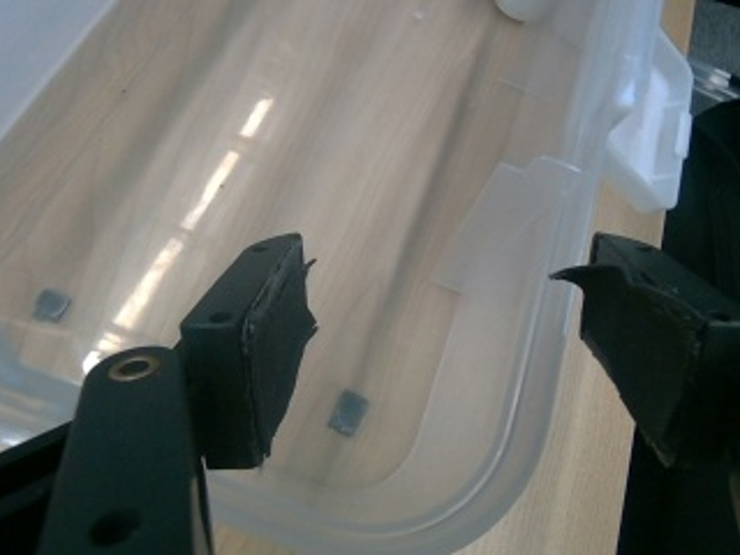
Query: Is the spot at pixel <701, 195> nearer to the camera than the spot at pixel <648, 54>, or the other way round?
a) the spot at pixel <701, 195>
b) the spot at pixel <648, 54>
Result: b) the spot at pixel <648, 54>
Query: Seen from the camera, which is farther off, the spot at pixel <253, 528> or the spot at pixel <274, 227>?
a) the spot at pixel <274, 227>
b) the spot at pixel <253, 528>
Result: a) the spot at pixel <274, 227>
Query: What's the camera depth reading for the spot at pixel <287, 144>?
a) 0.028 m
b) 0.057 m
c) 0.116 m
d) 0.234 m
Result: d) 0.234 m
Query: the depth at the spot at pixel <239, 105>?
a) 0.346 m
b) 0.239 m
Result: b) 0.239 m
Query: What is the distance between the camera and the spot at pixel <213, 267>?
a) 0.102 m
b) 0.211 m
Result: b) 0.211 m
